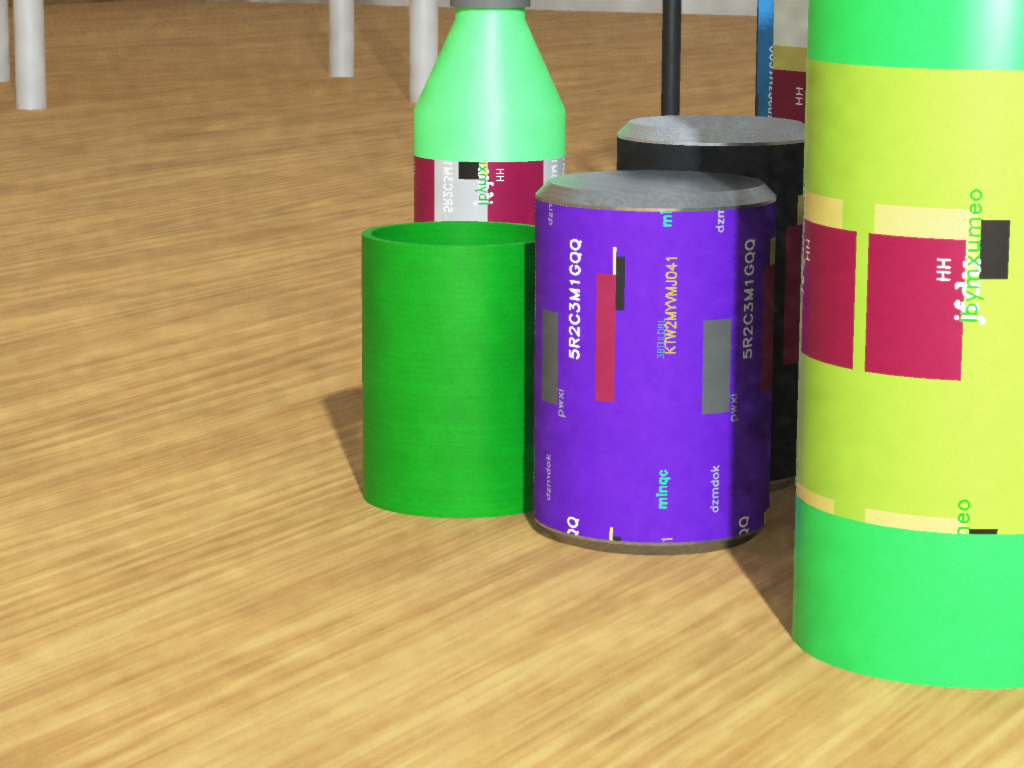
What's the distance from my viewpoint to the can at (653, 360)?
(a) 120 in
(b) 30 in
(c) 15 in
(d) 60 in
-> b
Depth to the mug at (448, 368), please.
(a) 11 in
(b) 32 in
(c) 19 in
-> b
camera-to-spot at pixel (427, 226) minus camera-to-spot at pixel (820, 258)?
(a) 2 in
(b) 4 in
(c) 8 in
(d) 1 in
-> c
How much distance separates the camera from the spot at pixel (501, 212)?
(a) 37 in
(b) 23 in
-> a
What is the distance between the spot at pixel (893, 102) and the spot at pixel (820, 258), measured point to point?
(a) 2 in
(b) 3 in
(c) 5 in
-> a
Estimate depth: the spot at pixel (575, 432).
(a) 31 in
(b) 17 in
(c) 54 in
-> a
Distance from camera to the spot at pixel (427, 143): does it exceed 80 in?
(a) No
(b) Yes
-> a
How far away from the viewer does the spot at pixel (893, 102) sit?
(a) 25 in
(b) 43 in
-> a
